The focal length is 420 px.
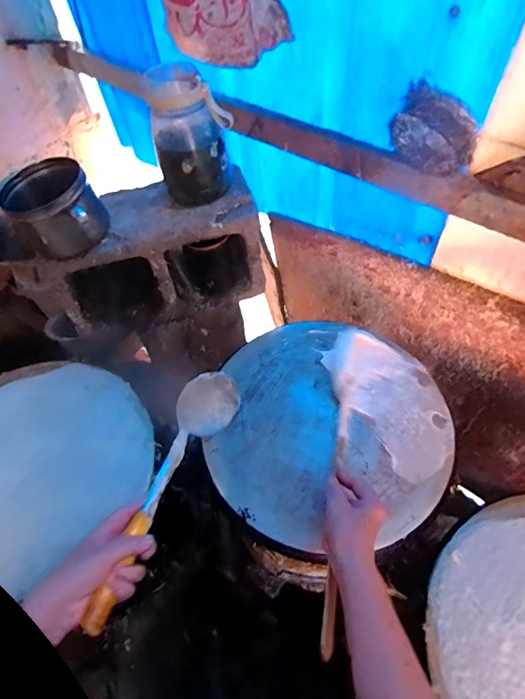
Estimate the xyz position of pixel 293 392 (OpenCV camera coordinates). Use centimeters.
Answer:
(5.0, 6.8, 66.1)

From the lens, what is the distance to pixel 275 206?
3.033 feet

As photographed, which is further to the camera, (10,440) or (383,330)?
(383,330)

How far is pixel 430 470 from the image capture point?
593 millimetres

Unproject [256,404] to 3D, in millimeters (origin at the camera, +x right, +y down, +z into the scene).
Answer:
(-9, 86, 655)

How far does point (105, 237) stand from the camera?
0.70 metres

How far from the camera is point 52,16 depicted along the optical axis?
0.96 metres

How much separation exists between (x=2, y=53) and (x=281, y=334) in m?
0.86

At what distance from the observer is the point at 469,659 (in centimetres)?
46.7

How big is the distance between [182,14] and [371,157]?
324 millimetres

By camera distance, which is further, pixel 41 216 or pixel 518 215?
pixel 41 216

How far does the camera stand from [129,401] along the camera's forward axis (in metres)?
0.66

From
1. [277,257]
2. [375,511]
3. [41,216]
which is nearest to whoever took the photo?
[375,511]

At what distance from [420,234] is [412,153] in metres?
0.21

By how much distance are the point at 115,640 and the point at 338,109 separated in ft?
4.67

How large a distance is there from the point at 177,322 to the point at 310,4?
564 millimetres

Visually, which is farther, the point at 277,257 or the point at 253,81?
the point at 277,257

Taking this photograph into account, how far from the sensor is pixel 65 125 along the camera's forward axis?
109.3 cm

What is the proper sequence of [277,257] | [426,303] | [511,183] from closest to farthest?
[511,183] → [426,303] → [277,257]

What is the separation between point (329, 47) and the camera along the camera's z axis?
62.5 cm

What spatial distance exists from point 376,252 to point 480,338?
254mm

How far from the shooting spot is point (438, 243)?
718 millimetres

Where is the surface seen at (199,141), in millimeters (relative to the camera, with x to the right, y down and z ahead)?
(-99, -324, 650)
